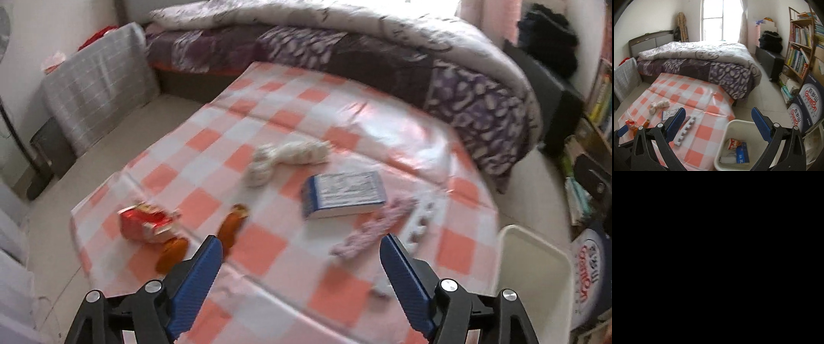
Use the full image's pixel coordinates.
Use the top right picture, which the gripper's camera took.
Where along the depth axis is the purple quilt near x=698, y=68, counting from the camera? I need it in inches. The camera is 22.6 in from the purple quilt near x=698, y=68.
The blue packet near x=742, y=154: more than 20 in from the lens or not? no
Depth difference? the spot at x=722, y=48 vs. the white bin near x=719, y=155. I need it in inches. Depth difference is 30.5 in.
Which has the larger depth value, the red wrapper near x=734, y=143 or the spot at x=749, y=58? The spot at x=749, y=58 sits farther back.
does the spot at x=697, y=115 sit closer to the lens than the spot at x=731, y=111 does yes
